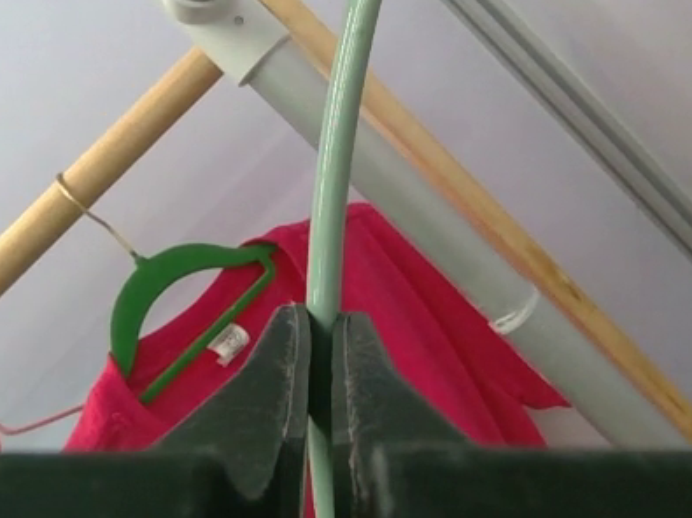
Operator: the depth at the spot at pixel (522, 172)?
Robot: 720 mm
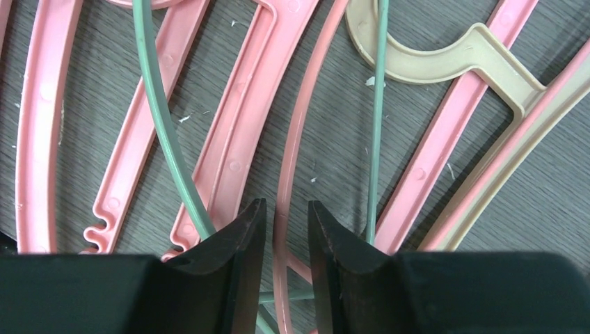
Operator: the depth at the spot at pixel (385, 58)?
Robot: 157 mm
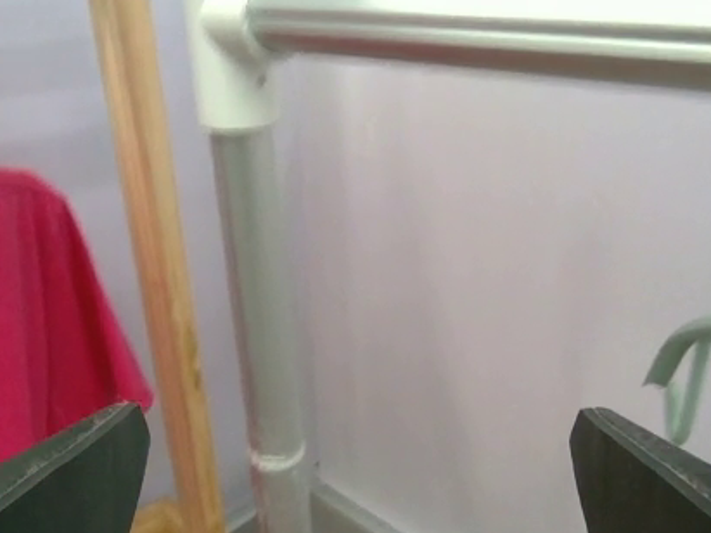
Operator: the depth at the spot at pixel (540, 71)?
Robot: 154 mm
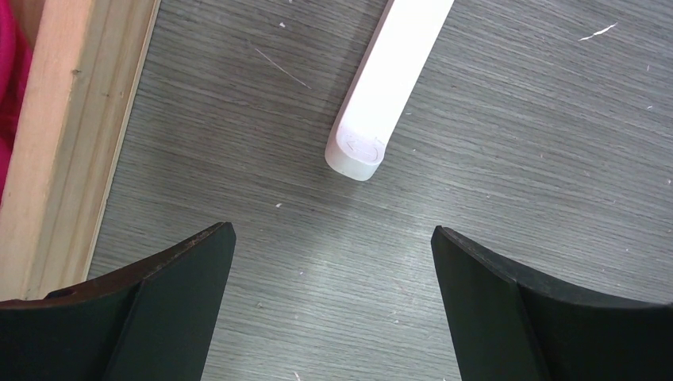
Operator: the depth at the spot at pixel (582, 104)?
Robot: 213 mm
